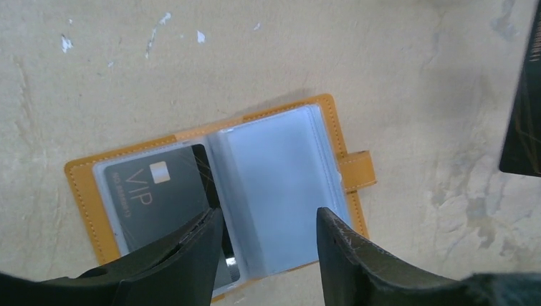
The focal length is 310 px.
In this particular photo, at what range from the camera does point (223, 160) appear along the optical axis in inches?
7.12

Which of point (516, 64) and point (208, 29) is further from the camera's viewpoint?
point (516, 64)

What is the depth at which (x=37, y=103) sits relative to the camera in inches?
6.50

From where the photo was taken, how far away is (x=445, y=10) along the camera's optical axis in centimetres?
25.0

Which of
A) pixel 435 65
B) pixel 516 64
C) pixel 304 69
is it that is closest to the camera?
pixel 304 69

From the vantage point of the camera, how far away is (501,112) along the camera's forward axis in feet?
0.879

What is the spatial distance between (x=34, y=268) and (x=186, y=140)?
0.102m

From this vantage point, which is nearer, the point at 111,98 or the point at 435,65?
the point at 111,98

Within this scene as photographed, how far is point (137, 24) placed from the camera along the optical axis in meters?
0.180

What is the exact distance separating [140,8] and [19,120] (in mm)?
87

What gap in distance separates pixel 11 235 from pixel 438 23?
31.9 cm

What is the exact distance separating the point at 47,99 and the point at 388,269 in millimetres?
182

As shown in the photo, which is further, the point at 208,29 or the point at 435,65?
the point at 435,65

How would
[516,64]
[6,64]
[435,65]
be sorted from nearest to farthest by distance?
[6,64] → [435,65] → [516,64]

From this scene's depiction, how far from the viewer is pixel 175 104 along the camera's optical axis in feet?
0.607

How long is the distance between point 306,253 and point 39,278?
145 millimetres

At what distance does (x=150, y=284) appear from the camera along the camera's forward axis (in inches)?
2.67

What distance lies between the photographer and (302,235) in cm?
18.5

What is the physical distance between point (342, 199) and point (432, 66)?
144 millimetres

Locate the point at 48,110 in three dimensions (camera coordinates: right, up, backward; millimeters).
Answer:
(-116, 22, -166)

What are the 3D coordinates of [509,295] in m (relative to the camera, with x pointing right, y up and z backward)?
(0.025, -0.015, -0.030)

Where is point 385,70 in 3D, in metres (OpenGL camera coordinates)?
(0.088, 0.062, -0.231)

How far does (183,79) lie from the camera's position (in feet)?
0.614
